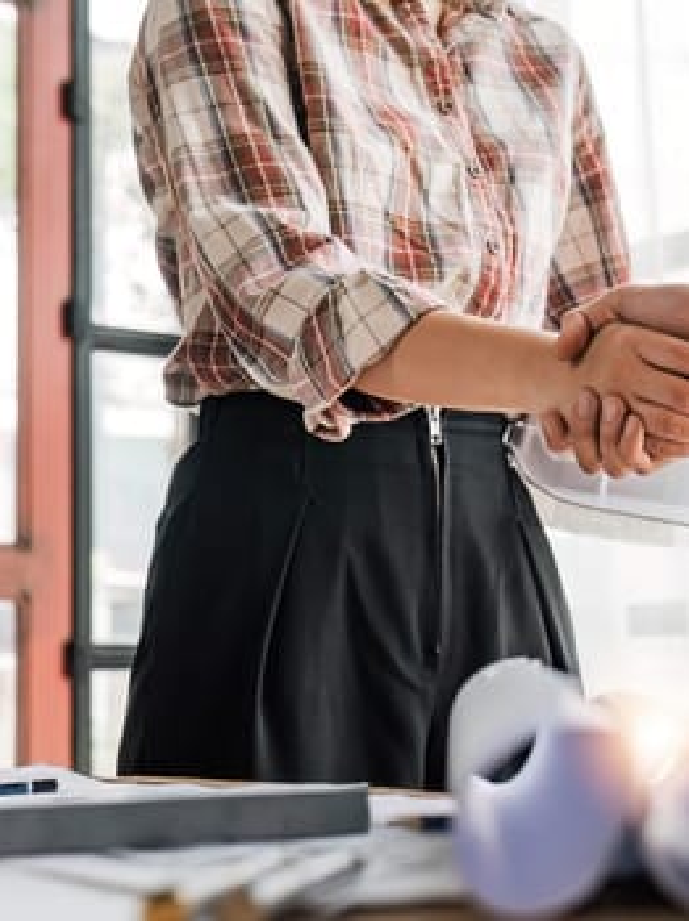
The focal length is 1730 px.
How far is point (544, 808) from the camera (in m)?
0.41
